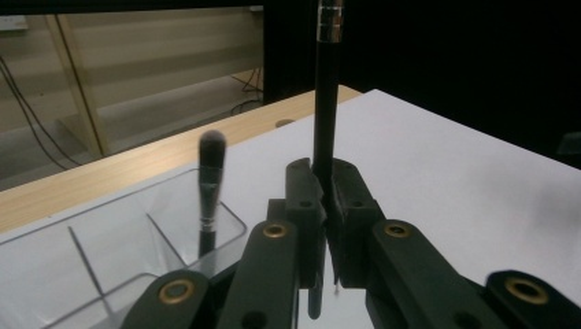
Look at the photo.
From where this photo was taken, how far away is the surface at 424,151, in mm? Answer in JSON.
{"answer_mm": 461}

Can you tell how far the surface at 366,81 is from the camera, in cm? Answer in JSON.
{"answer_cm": 123.9}

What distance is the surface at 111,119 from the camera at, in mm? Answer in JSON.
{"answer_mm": 1614}

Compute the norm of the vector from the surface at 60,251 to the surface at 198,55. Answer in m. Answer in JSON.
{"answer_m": 1.534}

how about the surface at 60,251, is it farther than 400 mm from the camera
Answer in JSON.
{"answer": false}

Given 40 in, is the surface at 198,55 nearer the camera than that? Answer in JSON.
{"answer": false}

